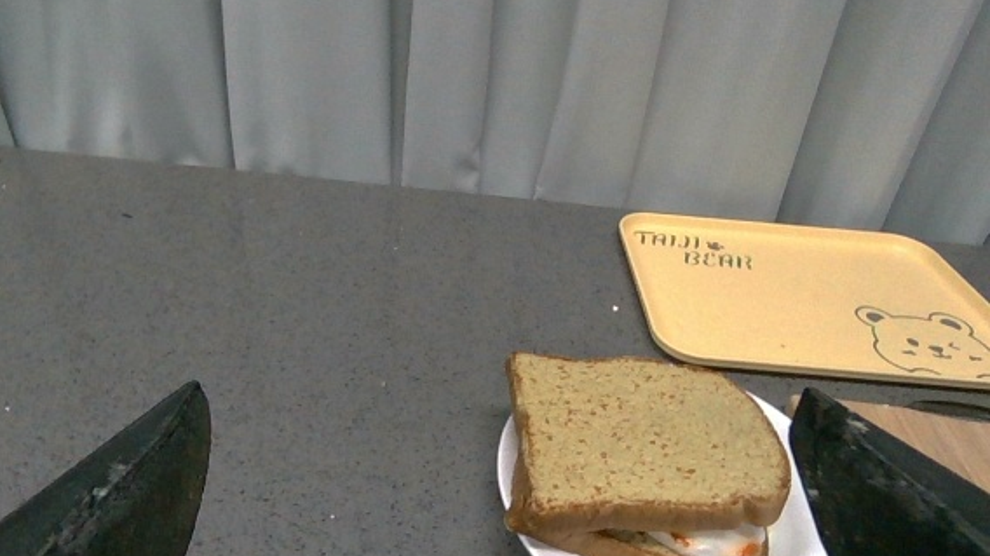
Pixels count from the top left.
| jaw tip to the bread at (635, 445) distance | 29 cm |
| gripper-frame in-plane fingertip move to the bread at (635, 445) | 10 cm to the right; 19 cm down |
